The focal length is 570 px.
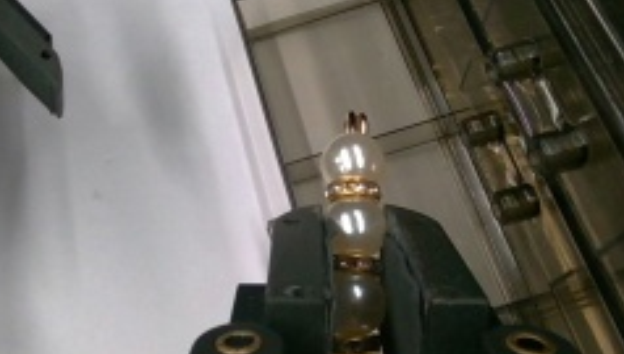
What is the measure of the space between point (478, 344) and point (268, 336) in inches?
1.01

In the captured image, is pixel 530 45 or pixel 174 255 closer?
pixel 530 45

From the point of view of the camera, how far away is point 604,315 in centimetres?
13.9

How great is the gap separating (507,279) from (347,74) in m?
0.11

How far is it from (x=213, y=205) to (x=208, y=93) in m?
0.05

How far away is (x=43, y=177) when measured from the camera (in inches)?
9.41

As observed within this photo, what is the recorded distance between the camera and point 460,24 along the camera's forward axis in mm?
186

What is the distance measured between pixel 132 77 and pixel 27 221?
78 millimetres

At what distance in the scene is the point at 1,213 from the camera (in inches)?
9.17

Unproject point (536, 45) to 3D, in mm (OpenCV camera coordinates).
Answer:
(56, -33, 147)

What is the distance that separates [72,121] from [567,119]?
0.656ft

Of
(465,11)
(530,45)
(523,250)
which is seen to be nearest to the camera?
(530,45)

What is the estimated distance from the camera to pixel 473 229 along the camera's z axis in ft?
0.71

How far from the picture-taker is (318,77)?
0.25 m

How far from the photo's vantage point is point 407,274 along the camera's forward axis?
77mm

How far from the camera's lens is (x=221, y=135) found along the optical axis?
0.24 metres

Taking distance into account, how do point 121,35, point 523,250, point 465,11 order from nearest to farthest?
point 465,11, point 523,250, point 121,35

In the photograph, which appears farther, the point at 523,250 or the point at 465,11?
the point at 523,250

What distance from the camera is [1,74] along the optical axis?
261 millimetres

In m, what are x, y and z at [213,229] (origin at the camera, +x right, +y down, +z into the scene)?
(-0.039, 0.021, 0.225)

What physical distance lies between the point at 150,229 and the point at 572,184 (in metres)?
0.15

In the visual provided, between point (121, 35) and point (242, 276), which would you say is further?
point (121, 35)

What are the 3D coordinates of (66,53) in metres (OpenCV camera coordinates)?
(-0.114, -0.057, 0.264)
